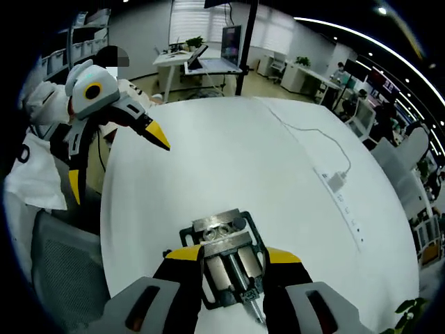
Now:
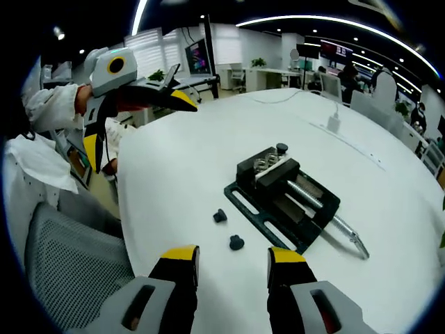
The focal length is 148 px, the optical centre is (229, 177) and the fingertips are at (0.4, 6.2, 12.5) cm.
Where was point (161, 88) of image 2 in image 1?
[139, 115]
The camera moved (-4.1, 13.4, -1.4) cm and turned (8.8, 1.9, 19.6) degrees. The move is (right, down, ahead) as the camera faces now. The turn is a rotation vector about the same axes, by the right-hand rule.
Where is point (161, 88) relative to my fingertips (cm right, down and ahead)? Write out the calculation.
Match in image 1: (139, 115)
Lens distortion: too large to triangulate
Estimated depth ~ 18.0 cm
Right of the camera ~ -10.5 cm
Down from the camera ~ -13.8 cm
Offset = (right, down, depth) - fingertips = (-10.5, -13.8, 18.0) - (0.4, 6.2, 12.5) = (-10.9, -20.0, 5.5) cm
Would closing now pinch that exact spot? no
